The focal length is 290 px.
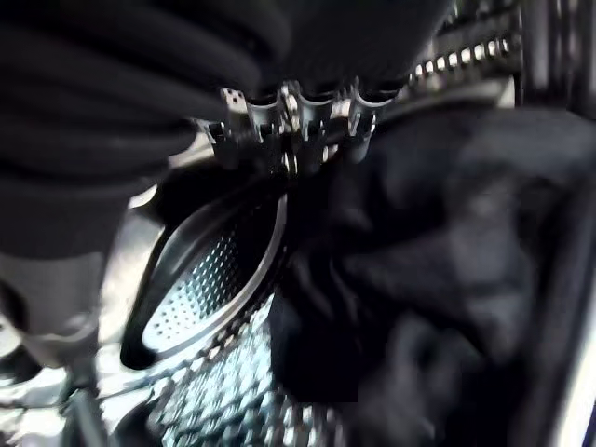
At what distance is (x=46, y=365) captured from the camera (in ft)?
0.272

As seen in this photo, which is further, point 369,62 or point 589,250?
point 589,250

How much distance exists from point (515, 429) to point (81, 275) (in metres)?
0.155

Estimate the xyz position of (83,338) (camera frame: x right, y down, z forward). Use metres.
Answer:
(-0.057, 0.028, 0.083)

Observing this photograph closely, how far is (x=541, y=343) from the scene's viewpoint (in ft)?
0.338

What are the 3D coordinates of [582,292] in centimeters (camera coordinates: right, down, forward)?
(9.2, 1.7, 9.0)

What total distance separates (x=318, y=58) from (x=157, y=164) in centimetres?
4.4

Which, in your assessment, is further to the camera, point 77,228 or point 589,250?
point 589,250

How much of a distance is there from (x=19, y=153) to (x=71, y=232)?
0.70 inches

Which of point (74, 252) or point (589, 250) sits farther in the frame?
point (589, 250)

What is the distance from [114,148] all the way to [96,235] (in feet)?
0.071

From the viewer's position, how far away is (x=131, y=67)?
0.047 m

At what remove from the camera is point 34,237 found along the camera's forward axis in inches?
2.36

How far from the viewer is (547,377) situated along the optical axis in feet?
0.325

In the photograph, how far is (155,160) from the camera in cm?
6.3

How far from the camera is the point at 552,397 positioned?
0.308ft

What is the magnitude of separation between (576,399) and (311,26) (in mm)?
125

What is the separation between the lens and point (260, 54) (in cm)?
6.4

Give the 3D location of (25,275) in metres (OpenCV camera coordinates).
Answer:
(-0.057, 0.008, 0.064)

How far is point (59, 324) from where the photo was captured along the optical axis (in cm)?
7.6

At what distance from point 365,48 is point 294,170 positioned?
84 millimetres
